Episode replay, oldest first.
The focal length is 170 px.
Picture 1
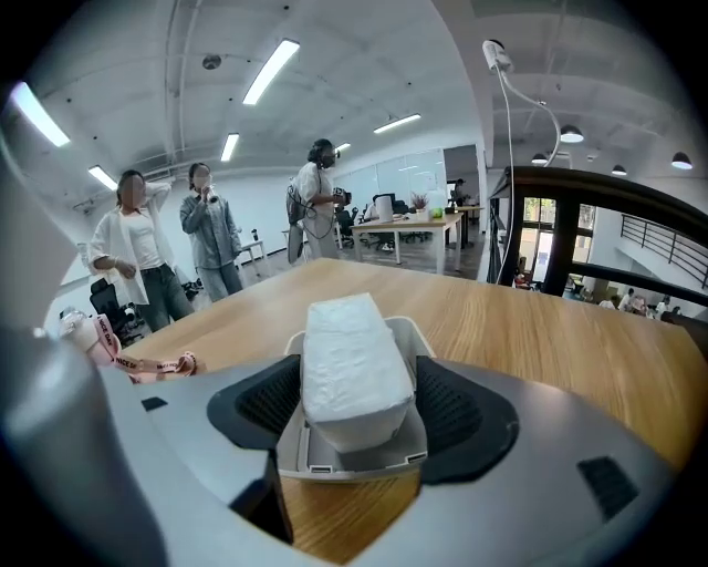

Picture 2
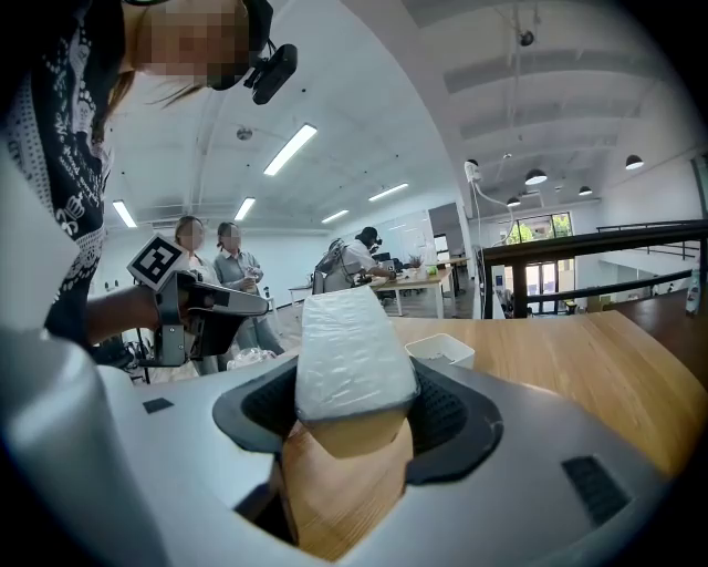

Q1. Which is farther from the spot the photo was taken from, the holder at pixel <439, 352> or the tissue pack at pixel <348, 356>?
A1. The holder.

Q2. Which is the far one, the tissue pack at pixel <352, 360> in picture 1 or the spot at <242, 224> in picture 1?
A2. The spot at <242, 224> in picture 1.

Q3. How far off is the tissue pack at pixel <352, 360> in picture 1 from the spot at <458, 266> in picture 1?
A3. ~241.3 centimetres.

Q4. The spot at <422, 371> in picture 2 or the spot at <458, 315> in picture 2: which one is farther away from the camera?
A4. The spot at <458, 315> in picture 2.

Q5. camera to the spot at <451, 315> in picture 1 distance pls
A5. ~24.5 centimetres.

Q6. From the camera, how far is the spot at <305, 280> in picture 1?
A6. ~48.5 centimetres.

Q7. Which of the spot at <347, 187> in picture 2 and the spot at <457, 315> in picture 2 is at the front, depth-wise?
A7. The spot at <457, 315> in picture 2.

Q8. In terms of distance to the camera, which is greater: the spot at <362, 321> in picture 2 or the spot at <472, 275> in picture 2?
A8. The spot at <472, 275> in picture 2.

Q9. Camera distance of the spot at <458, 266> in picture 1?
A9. ~203.8 centimetres.

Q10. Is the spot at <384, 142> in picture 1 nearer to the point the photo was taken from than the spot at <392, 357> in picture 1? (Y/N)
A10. N.

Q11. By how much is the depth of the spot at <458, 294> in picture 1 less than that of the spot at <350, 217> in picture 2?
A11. 577.5 centimetres.

